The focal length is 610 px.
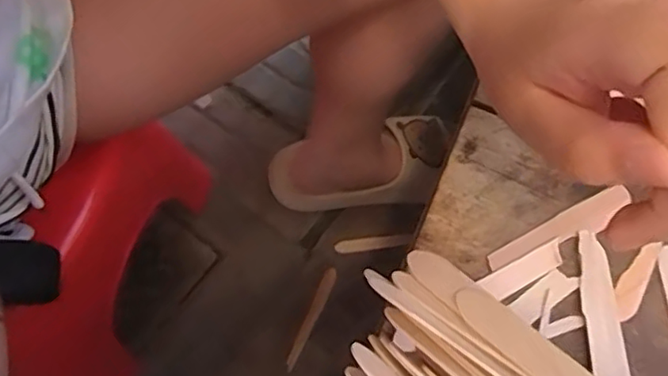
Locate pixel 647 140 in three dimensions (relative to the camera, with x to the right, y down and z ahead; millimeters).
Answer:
(80, -12, 161)

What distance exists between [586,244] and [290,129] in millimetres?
515

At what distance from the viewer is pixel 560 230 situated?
34.5 cm

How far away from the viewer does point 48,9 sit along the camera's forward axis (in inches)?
14.16

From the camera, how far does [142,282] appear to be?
712 millimetres

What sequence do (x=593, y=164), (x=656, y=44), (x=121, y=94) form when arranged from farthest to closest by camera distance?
(x=121, y=94), (x=593, y=164), (x=656, y=44)

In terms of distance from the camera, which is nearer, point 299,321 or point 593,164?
point 593,164

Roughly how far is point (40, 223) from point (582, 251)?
1.260ft

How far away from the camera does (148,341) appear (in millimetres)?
689

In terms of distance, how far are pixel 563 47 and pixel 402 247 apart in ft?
1.881

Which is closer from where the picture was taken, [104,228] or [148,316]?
[104,228]

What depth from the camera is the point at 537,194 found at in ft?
1.155

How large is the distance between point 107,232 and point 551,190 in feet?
1.231

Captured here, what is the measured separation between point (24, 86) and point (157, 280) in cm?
40.0

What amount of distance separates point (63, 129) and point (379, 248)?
0.422 meters

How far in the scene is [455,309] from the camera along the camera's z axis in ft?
0.667

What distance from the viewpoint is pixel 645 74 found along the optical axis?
152 mm

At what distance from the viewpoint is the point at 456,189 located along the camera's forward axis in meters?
0.347

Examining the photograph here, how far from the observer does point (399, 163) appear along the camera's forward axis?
28.12 inches

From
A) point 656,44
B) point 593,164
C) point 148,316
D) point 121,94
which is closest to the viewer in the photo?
point 656,44

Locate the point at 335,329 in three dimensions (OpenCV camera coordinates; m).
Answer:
(0.001, 0.162, 0.714)

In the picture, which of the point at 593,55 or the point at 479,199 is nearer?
the point at 593,55

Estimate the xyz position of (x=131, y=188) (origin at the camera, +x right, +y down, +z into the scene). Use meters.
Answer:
(-0.186, 0.001, 0.555)
